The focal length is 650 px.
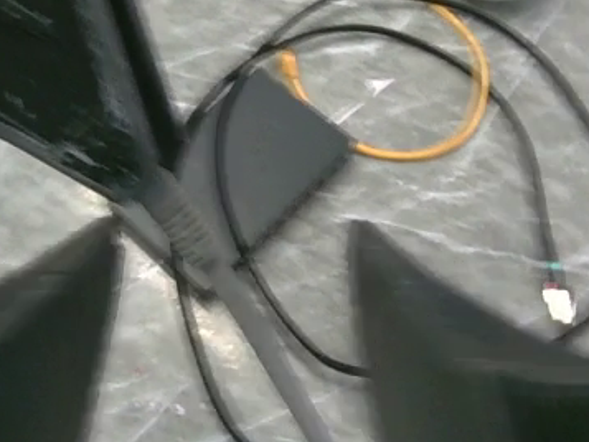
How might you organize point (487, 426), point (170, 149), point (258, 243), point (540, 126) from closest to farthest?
1. point (487, 426)
2. point (170, 149)
3. point (258, 243)
4. point (540, 126)

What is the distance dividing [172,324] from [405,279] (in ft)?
1.150

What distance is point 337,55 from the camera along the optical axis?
54.3cm

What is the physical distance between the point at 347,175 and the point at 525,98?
17.1cm

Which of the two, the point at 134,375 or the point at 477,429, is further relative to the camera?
the point at 134,375

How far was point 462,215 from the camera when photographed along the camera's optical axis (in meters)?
0.490

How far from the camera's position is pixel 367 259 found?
0.128 metres

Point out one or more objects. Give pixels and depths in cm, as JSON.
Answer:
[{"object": "switch box", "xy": [273, 150], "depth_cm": 47.2}]

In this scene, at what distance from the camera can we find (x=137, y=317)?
43.8cm

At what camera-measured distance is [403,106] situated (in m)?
0.527

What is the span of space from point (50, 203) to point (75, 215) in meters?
0.021

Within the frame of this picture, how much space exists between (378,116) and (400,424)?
0.439 metres

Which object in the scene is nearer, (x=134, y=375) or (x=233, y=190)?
(x=134, y=375)

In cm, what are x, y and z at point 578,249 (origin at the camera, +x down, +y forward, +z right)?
(2.0, 48.7, 20.5)

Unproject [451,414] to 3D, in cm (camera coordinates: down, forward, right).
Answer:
(2.1, 7.3, 1.7)

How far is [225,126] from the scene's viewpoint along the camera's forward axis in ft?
1.554

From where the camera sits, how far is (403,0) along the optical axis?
574 mm

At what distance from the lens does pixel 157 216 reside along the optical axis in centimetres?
14.6
